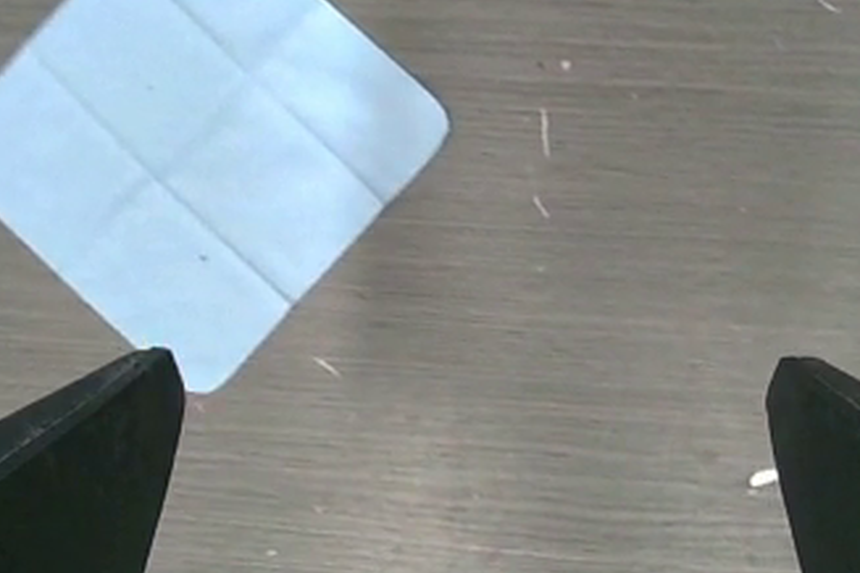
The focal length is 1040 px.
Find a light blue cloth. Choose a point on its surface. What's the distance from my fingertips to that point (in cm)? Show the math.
Where the fingertips would meet: at (470, 380), depth ≈ 14.9 cm
Light blue cloth: at (198, 132), depth ≈ 37.1 cm
Ahead = object depth − fingertip depth = 37.1 − 14.9 = 22.2 cm
Right of the fingertips ≈ -10.1 cm
Down from the fingertips ≈ -6.2 cm
Total distance = √(ahead² + right² + down²) = √(22.2² + (-10.1)² + (-6.2)²) = 25.2 cm
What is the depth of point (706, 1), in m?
0.366
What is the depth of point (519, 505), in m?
0.369
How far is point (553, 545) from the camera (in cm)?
36.9
